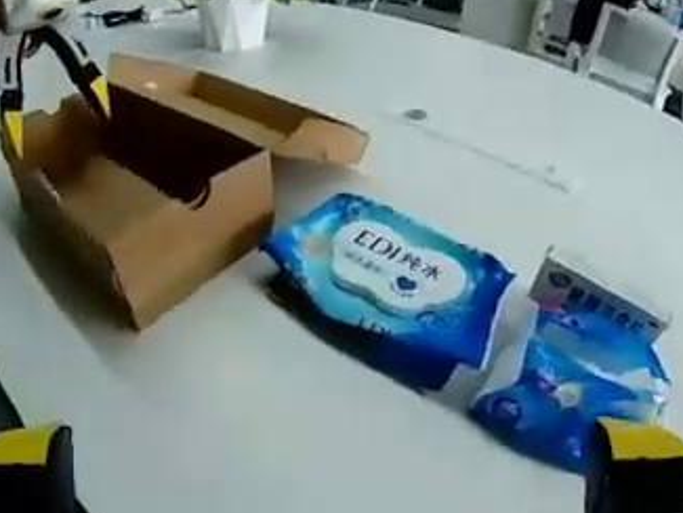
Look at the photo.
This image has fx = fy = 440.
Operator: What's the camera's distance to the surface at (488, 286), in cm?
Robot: about 31.8 centimeters
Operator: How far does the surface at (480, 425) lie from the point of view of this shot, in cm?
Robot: about 27.9 centimeters
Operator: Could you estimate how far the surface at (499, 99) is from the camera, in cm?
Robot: about 70.1 centimeters
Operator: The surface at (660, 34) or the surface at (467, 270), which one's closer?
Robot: the surface at (467, 270)
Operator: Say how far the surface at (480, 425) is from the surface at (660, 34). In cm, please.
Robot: about 211.5 centimeters
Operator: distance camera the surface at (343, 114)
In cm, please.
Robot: about 60.9 centimeters
